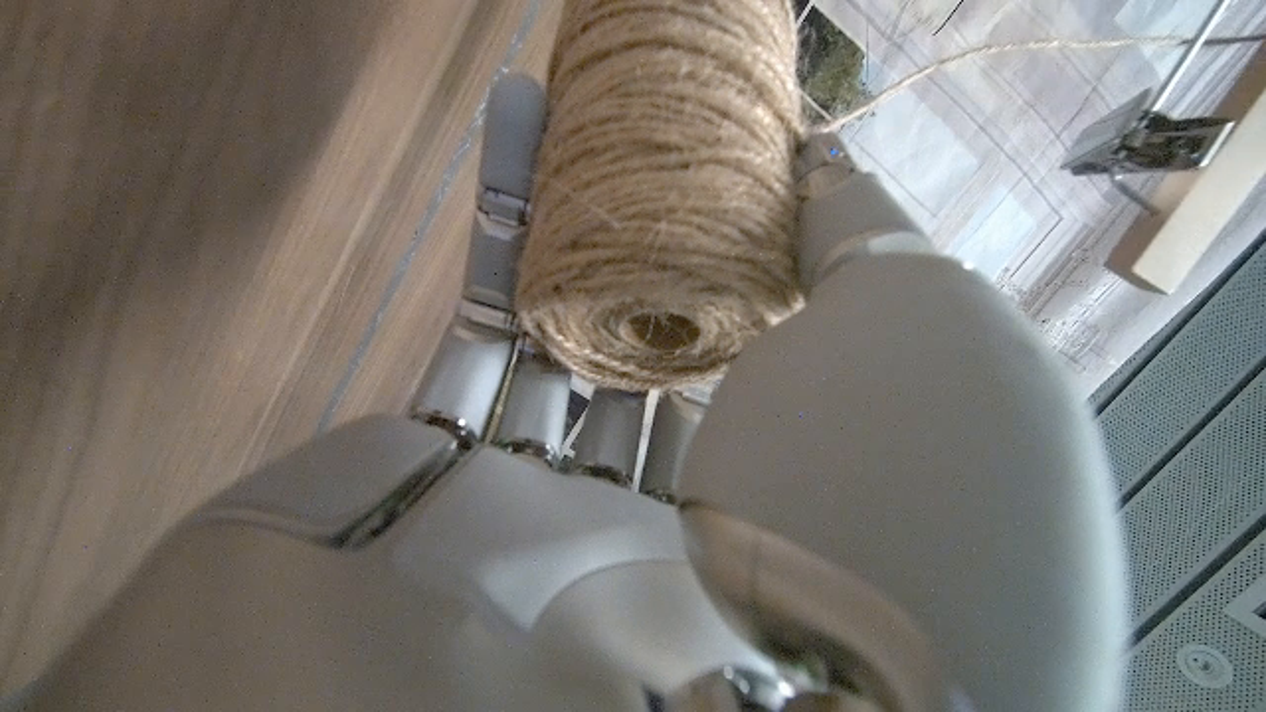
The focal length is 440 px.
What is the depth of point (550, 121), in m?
0.101
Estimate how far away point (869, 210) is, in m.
0.084
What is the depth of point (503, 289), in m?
0.107
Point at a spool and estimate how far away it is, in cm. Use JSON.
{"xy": [663, 188], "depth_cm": 8.6}
